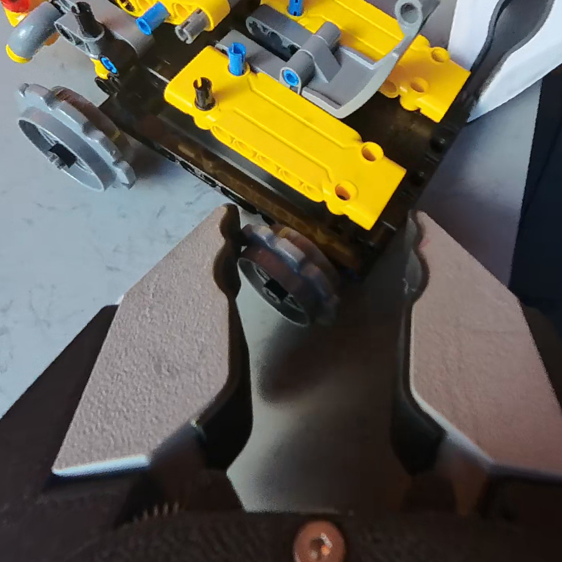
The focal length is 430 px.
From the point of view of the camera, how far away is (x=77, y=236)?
15.5 cm

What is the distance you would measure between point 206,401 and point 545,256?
0.888ft

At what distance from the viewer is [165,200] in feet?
0.520

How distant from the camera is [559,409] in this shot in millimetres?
67

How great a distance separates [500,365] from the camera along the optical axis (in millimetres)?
75

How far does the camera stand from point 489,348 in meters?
0.078

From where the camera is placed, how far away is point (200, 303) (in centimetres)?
9.4

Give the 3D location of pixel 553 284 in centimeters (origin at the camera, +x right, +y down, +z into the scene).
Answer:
(17.8, 0.1, 26.1)

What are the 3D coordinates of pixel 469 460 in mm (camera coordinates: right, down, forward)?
(28, 26, 63)

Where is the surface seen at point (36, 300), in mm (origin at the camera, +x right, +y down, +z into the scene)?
(-79, 5, 151)

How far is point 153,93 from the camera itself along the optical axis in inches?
5.33

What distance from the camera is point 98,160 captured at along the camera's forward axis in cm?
13.1

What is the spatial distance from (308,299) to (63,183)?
0.334 ft

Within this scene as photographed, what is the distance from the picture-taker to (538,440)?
0.210ft
